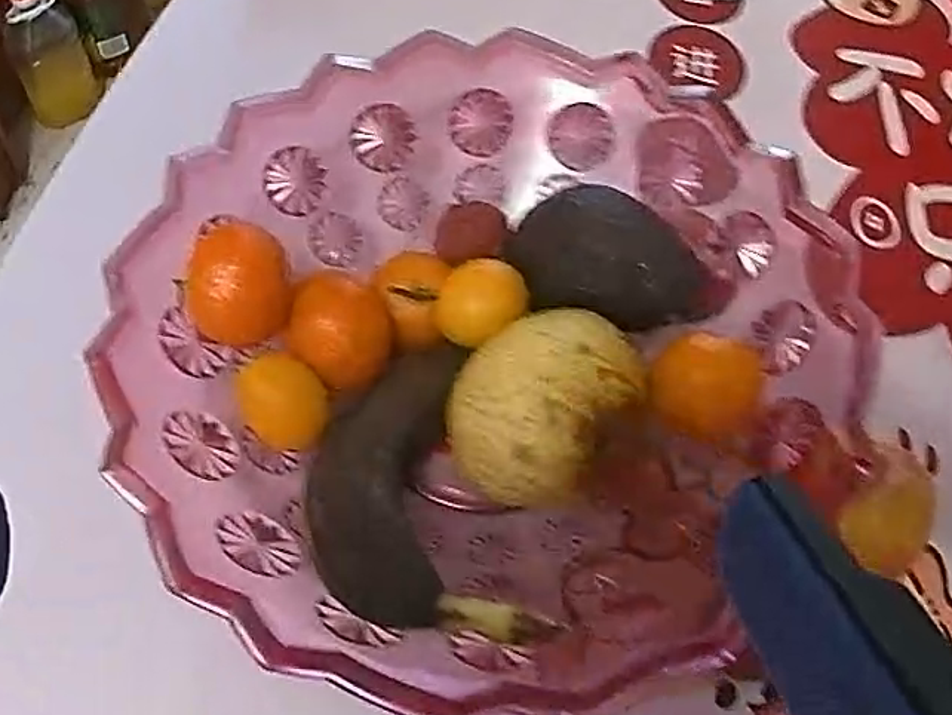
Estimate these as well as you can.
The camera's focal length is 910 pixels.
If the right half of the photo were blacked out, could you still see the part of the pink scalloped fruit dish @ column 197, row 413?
Yes.
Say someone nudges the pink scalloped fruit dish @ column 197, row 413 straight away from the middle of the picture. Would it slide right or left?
Left.
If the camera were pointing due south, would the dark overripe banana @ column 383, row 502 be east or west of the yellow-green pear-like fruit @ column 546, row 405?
East.
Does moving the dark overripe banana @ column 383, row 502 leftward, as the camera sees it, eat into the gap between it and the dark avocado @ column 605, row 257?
No.
